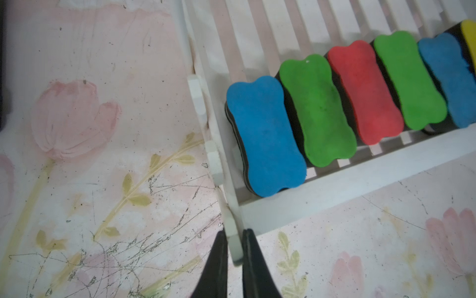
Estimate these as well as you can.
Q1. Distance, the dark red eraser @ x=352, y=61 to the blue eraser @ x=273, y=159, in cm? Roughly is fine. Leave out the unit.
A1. 9

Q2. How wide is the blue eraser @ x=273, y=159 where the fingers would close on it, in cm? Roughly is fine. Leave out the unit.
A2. 3

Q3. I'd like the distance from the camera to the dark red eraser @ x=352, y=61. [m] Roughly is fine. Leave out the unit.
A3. 0.12

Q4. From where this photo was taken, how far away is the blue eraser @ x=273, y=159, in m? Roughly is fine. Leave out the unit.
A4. 0.10

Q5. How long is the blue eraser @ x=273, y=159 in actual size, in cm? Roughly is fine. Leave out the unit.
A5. 6

